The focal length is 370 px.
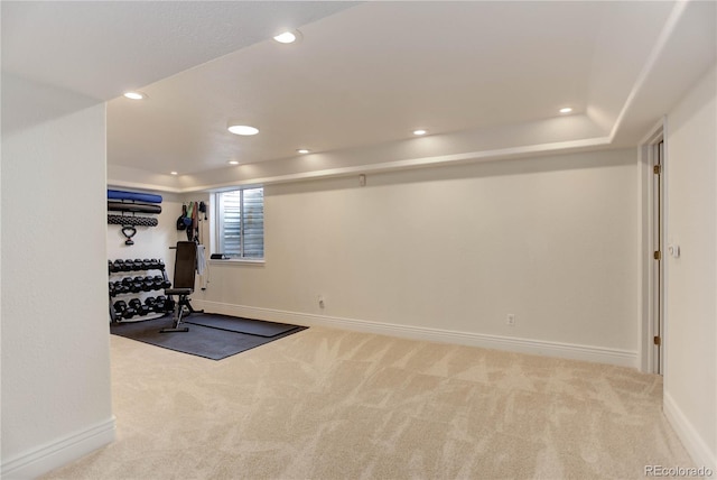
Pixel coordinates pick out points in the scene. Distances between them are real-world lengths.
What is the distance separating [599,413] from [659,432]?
1.07ft

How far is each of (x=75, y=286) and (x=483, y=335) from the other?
147 inches

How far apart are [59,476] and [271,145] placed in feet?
11.6

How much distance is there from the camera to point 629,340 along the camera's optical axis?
3.51 metres

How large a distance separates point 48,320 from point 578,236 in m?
4.28

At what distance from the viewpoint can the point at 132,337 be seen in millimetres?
4793

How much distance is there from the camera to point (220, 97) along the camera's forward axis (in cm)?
294

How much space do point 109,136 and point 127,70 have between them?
2.68m

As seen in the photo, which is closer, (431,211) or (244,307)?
(431,211)

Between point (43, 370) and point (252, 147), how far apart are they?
324cm

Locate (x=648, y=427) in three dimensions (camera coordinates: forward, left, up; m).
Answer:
(2.35, -1.86, -1.20)

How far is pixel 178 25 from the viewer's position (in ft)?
4.81

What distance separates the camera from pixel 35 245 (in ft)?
6.44

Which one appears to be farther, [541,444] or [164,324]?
[164,324]

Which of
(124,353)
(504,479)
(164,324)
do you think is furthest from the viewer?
(164,324)

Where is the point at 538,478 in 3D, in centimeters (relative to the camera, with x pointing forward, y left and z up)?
(190, -93, -123)

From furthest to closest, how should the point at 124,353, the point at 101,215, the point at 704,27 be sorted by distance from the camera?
the point at 124,353, the point at 101,215, the point at 704,27

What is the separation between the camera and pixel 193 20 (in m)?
1.44

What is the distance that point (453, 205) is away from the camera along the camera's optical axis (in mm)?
4273

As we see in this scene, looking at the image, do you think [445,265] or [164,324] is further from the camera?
[164,324]

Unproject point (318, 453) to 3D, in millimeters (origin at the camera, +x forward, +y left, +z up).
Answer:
(2131, 231, -1240)

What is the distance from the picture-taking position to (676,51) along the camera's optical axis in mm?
1735

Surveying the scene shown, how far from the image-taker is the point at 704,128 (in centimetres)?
195
